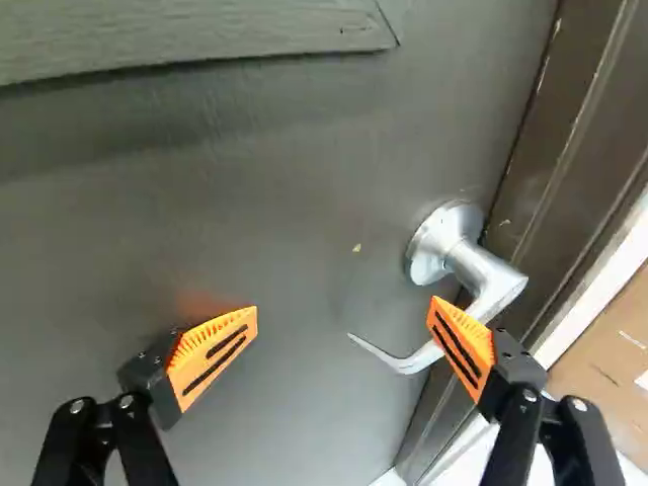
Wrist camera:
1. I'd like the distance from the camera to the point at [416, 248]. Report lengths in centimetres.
19.4
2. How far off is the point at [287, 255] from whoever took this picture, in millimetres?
144
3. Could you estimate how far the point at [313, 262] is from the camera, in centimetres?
15.7
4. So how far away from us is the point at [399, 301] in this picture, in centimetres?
24.3
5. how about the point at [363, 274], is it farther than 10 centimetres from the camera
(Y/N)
Y
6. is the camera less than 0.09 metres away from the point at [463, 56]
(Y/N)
N
